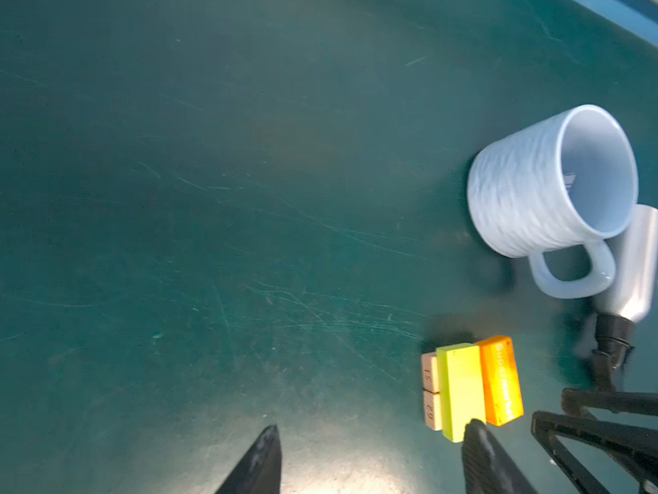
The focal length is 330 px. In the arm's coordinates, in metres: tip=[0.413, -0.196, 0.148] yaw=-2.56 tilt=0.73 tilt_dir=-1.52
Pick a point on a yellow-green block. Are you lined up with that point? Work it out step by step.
Yellow-green block: at (457, 358)
Where the gripper would land, going straight down: (282, 363)
Offset right in the image ≈ 0.122 m
Offset up in the image ≈ -0.002 m
Image right, in the arm's axes = (cos(yaw), sin(yaw)) = (cos(-2.56), sin(-2.56)) = (-0.836, -0.549)
Image up, in the arm's axes = (-sin(yaw), cos(yaw)) = (0.549, -0.836)
Move = offset right * image right + offset up * image up = 0.122 * (-0.836, -0.549) + (-0.002) * (0.549, -0.836) = (-0.103, -0.065) m
Target = tip + move = (0.413, -0.196) + (-0.103, -0.065) = (0.310, -0.261) m
Length of the move = sqrt((-0.103)^2 + (-0.065)^2) = 0.122 m
Lined up (within 0.02 m)? 0.122 >= 0.02, so no
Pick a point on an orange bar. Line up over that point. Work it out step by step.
Orange bar: at (499, 369)
Where the gripper would land, going straight down: (282, 363)
Offset right in the image ≈ 0.158 m
Offset up in the image ≈ -0.012 m
Image right, in the arm's axes = (cos(yaw), sin(yaw)) = (cos(-2.56), sin(-2.56)) = (-0.836, -0.549)
Image up, in the arm's axes = (-sin(yaw), cos(yaw)) = (0.549, -0.836)
Move = offset right * image right + offset up * image up = 0.158 * (-0.836, -0.549) + (-0.012) * (0.549, -0.836) = (-0.139, -0.077) m
Target = tip + move = (0.413, -0.196) + (-0.139, -0.077) = (0.274, -0.273) m
Length of the move = sqrt((-0.139)^2 + (-0.077)^2) = 0.159 m
Lined up already (within 0.02 m)? 0.159 >= 0.02, so no
